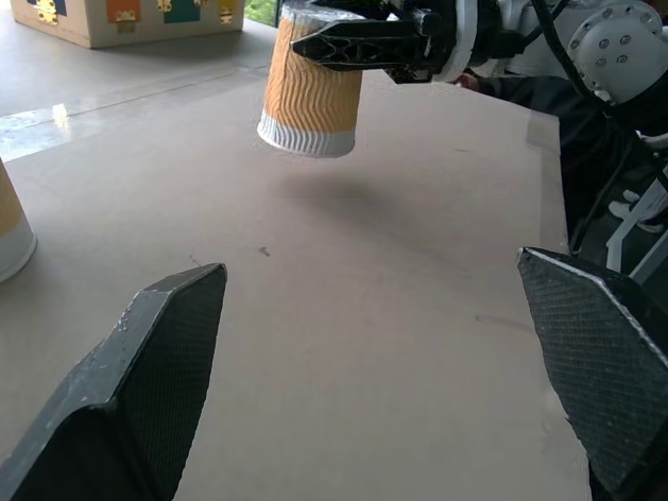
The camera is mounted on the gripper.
> How far do you reckon the spot at pixel (x=357, y=70) is from the spot at pixel (x=350, y=453) (inches)? Round it. Leave out the unit.
8
> Depth to the spot at pixel (x=80, y=226), please. Report lengths in inches. Round it. Leave out the unit.
9
> Is the spot at pixel (x=357, y=70) out past 6 in from the camera?
yes
> How far from the camera would you say the spot at pixel (x=442, y=412) is (inches)? Round it. Leave out the unit.
7
> How far does the spot at pixel (x=350, y=453) lie from the point of view of this shot (inches)? Round it. Leave out the unit.
6
